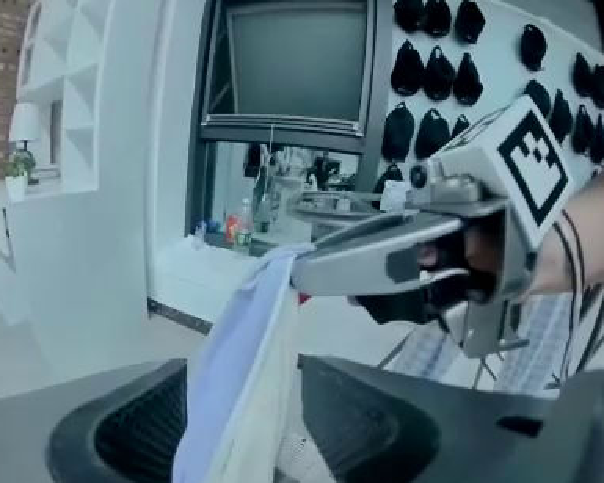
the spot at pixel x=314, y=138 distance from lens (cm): 107.3
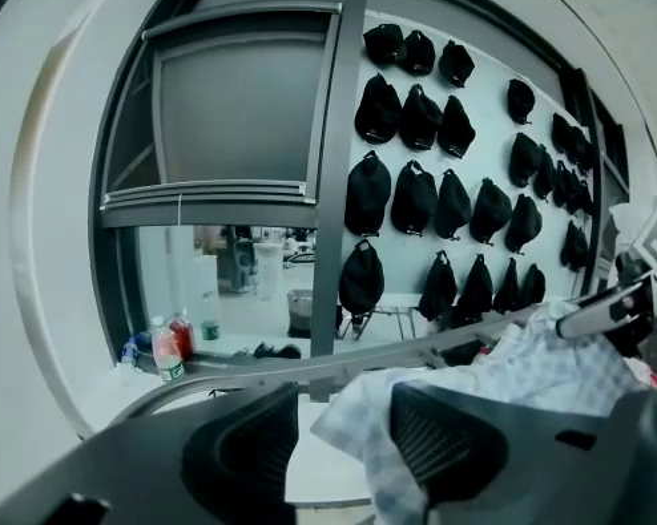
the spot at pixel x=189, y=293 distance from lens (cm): 82.1
